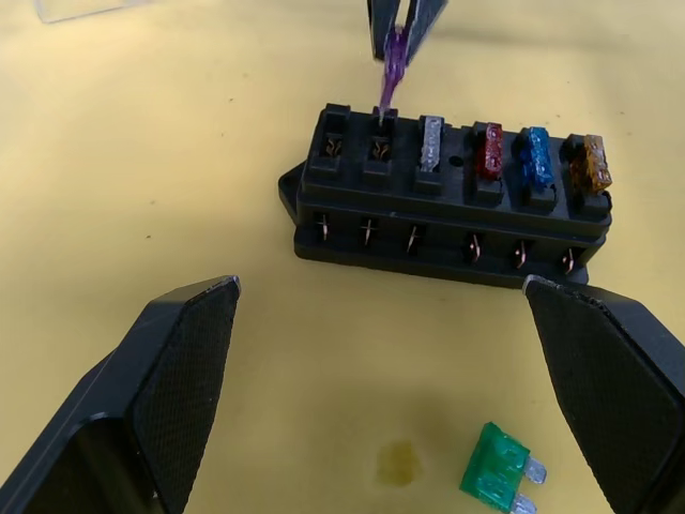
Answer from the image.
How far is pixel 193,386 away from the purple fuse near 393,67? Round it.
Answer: 9cm
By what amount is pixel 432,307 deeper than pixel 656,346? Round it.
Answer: 7cm
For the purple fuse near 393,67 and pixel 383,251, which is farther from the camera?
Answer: pixel 383,251
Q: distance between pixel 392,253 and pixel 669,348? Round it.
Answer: 8cm
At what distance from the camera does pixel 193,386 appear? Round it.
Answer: 7cm
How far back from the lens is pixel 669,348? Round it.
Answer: 6cm
